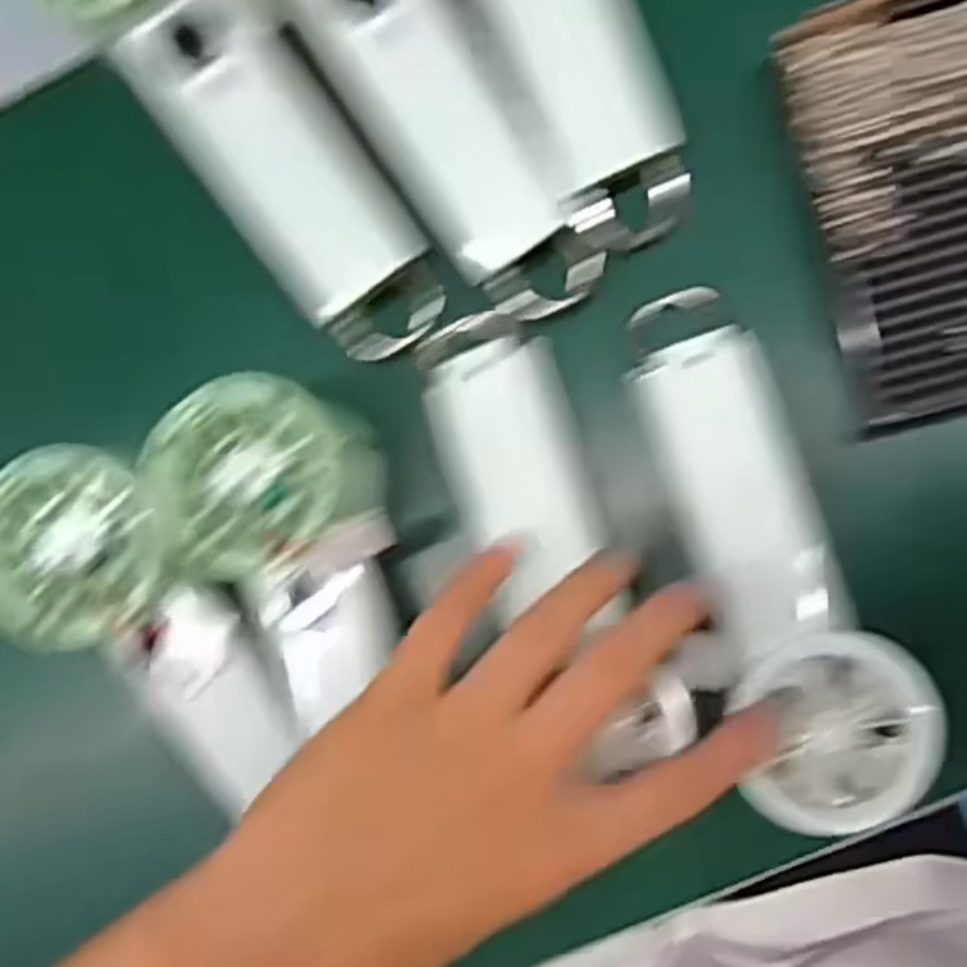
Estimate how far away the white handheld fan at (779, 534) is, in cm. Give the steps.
Edge pixels: (706, 285), (861, 837)
Physical span ≈ 19.6 cm
Span in pixels = √((861 − 706)² + (837 − 285)²) = 573 px
Focal length ≈ 1000 px
Distance = focal length × physical span / span in pixels = 1000 × 19.6 / 573 = 34.2 cm
